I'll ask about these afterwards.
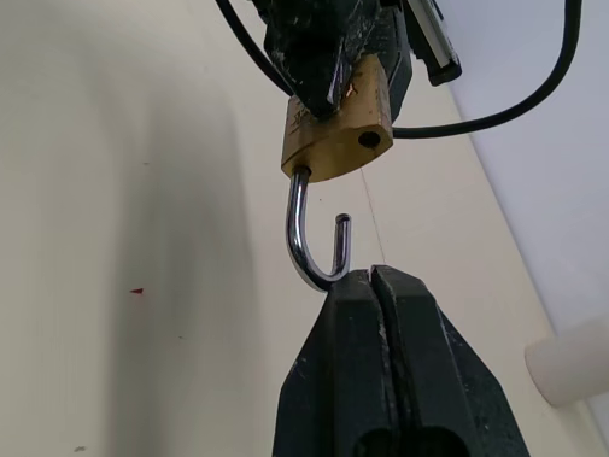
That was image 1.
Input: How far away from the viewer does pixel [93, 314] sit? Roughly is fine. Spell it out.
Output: One hundred ninety-seven millimetres
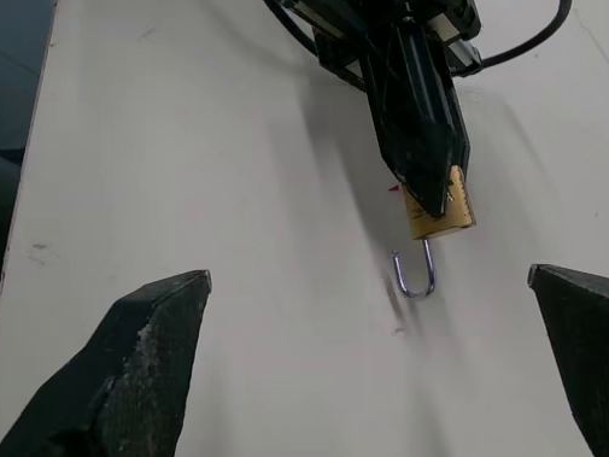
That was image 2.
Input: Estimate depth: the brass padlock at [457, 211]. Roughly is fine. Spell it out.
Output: One hundred seventy-eight millimetres
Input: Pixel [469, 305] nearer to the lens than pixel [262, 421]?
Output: No
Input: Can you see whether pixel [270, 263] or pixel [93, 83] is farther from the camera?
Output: Pixel [93, 83]
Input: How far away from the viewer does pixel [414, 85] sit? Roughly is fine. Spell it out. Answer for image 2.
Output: One hundred eighty-two millimetres
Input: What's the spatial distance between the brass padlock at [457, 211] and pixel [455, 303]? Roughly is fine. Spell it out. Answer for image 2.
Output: Fifty-two millimetres
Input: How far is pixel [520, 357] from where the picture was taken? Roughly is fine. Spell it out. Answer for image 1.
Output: Four hundred ninety-eight millimetres
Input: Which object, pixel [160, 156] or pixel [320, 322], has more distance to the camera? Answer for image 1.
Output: Pixel [160, 156]
